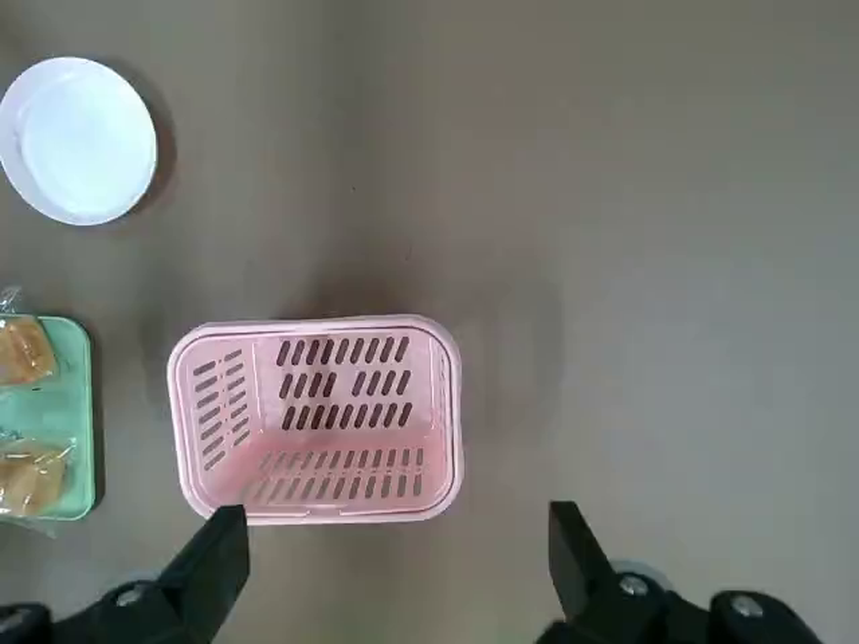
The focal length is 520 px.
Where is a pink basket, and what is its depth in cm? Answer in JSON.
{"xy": [320, 421], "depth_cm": 64.5}
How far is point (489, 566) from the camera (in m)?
0.666
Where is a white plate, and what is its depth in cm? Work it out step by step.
Location: (78, 148)
Endpoints: (78, 58), (78, 224)
Apparent size = 224 - 58 = 166 px
Real size ≈ 18.5 cm
Distance from the camera = focal length * real size / apparent size = 520 * 18.5 / 166 = 58.0 cm
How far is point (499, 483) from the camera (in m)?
0.650
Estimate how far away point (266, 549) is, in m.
0.675
